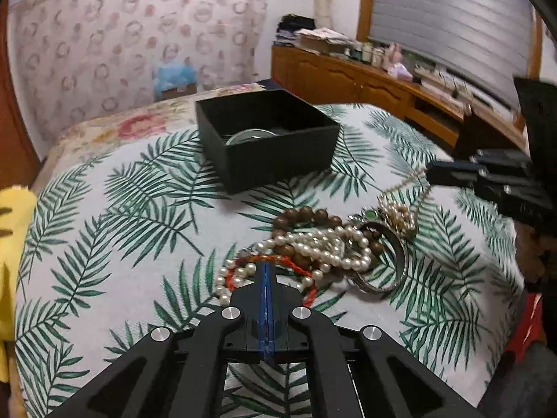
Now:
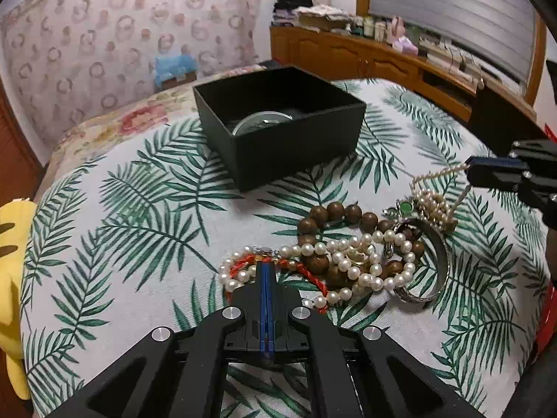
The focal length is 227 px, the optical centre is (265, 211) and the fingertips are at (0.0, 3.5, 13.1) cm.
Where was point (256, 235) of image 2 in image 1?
[238, 229]
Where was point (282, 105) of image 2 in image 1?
[271, 123]
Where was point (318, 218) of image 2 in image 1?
[290, 217]
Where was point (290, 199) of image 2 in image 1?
[269, 203]
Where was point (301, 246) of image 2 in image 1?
[274, 238]
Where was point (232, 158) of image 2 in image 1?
[223, 166]
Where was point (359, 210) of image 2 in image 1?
[326, 213]
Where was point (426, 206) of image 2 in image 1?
[389, 214]
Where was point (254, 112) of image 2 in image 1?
[245, 128]
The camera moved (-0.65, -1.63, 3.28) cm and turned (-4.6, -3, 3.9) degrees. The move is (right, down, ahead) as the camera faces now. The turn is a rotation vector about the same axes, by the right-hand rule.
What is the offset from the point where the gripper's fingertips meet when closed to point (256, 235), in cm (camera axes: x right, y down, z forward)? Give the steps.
In image 1: (238, 229)
Lens distortion: small
With the camera's turn undone = (238, 229) rotated by (4.6, 3, -3.9) degrees = (251, 212)
Shift in y = 212 - 235 = -23 px
Pixels from centre = 212 - 211 = 1 px
Depth = (focal length · move down - pixels from centre · move ahead) / shift = (227 · (-1.63) - 1 · 3.28) / (-23) = (-370.01 - 3.28) / (-23) = -373.29 / (-23) = 16.2 cm
Right of the camera = (x - centre x) · depth / focal length = (256 - 265) · 16.2 / 227 = -0.6 cm
Down from the camera = (y - centre y) · depth / focal length = (235 - 211) · 16.2 / 227 = 1.7 cm
From the fingertips = (right, down, depth) - fingertips = (-0.6, 1.7, 16.2) - (0.0, 3.5, 13.1) = (-0.6, -1.8, 3.1) cm
Would closing now pinch that exact spot? no
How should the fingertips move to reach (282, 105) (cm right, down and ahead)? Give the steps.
In image 1: (271, 123)
Lens distortion: small
With the camera's turn undone = (271, 123) rotated by (4.6, 3, -3.9) degrees = (276, 100)
Shift in x = 276 - 282 = -6 px, too small to triangulate
Depth ≈ 26.4 cm
Right of the camera ≈ 2.2 cm
Down from the camera ≈ -13.5 cm
From the fingertips = (right, down, depth) - fingertips = (2.2, -13.5, 26.4) - (0.0, 3.5, 13.1) = (2.2, -17.0, 13.3) cm
Would closing now pinch that exact spot? no
